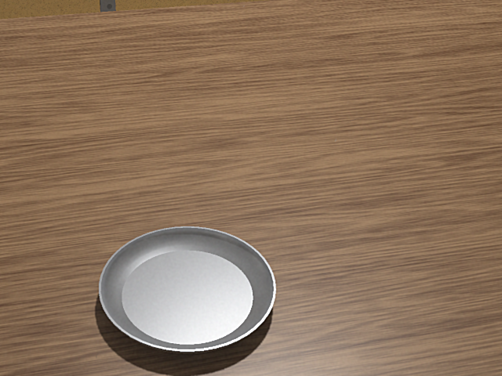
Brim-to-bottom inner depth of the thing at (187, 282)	1.3 cm
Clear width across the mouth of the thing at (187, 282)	14.3 cm
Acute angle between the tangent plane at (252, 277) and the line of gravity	67 deg
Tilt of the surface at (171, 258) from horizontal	0 deg
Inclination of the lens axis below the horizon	36 deg
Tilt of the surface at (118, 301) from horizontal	23 deg
